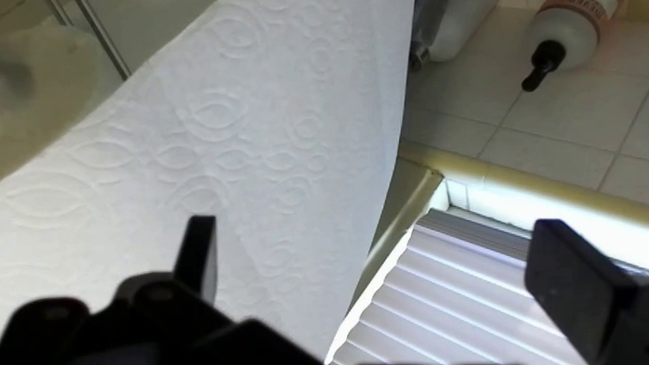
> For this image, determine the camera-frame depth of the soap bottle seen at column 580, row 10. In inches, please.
23.4 inches
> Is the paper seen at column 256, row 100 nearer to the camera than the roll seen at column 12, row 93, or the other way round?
the roll
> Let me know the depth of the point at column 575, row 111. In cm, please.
59.9 centimetres
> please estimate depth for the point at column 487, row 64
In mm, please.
673 millimetres
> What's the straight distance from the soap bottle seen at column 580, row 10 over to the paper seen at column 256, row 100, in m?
0.451 metres
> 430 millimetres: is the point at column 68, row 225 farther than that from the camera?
no
